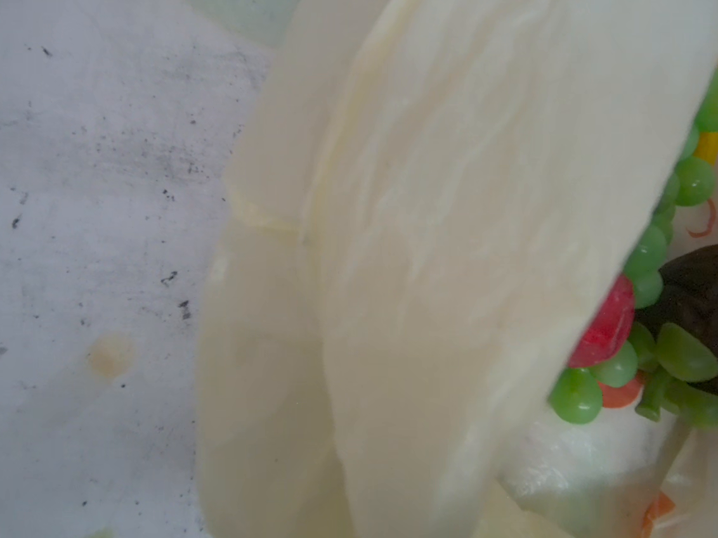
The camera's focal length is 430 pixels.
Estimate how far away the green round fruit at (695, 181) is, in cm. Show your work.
Real span ≈ 1.6 cm
Edges: (694, 157), (696, 204)
Span in pixels = √((696 - 694)² + (204 - 157)²) = 47 px
Distance = focal length × real span / span in pixels = 430 × 1.6 / 47 = 14.6 cm
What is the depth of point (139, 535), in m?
0.12
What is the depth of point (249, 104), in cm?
16.2
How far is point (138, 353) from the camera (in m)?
0.14
